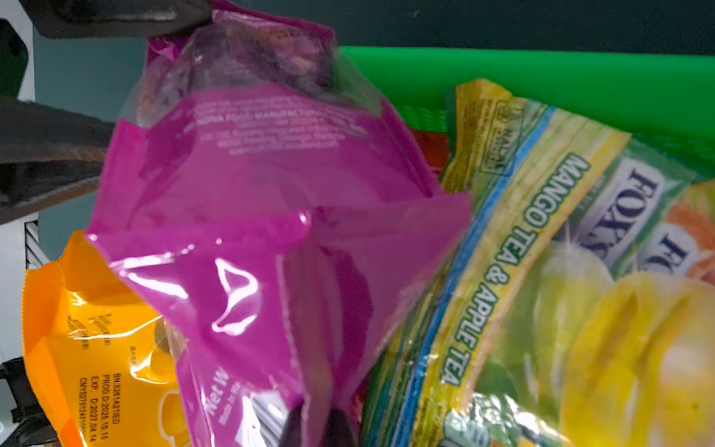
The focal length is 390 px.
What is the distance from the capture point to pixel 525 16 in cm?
21.0

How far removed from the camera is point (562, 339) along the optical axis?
115 millimetres

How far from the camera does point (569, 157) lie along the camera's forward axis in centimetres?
12.1

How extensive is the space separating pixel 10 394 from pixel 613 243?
20.64 inches

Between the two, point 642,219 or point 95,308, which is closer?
point 642,219

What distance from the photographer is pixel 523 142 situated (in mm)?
125

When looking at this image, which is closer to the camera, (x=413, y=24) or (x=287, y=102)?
(x=287, y=102)

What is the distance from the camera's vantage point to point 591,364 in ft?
0.37

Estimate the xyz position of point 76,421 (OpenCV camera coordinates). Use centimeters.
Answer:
(-14.4, 9.4, 18.6)

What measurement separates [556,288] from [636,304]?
0.058 feet

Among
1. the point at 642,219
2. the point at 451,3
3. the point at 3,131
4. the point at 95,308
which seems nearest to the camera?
the point at 3,131

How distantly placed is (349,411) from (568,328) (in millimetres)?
68

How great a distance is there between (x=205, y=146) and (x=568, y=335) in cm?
10.5

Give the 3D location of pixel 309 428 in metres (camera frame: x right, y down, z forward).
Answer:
(-0.009, 0.033, 0.069)

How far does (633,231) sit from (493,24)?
0.469 ft

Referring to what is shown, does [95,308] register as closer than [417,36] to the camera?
Yes

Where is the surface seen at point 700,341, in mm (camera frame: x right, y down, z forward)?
(80, 26, 106)

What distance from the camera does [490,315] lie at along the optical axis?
0.392ft

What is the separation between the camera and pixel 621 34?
7.63 inches

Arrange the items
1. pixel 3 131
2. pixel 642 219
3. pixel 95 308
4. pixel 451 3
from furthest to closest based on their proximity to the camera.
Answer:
1. pixel 451 3
2. pixel 95 308
3. pixel 642 219
4. pixel 3 131

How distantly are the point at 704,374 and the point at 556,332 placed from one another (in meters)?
0.03

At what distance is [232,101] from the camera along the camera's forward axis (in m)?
0.09

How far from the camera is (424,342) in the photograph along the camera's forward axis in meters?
0.12
